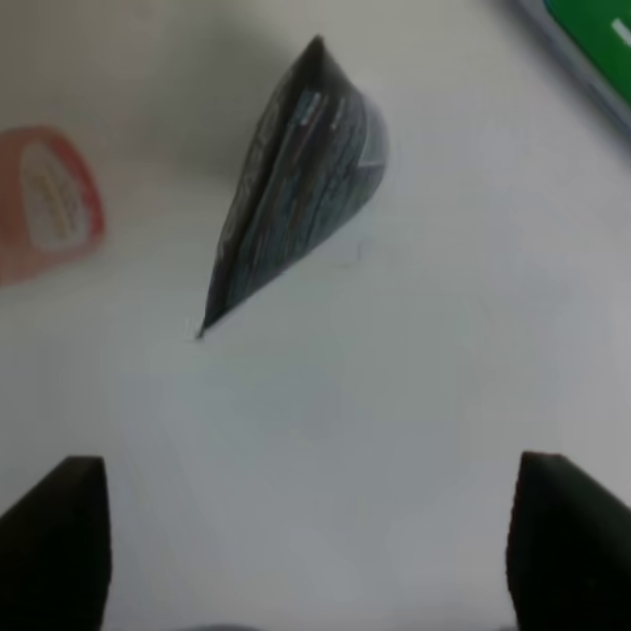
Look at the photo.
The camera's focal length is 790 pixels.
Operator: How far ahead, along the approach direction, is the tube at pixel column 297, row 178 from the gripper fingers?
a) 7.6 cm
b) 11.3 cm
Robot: b)
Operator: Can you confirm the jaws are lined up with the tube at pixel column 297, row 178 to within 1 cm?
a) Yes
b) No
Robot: b)
